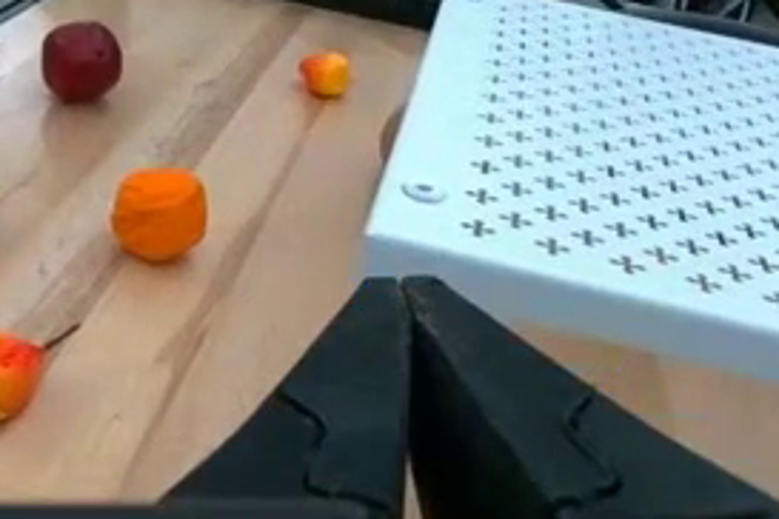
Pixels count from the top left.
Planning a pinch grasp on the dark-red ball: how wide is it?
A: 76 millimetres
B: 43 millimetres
B
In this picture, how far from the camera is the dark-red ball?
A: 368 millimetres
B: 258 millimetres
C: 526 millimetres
C
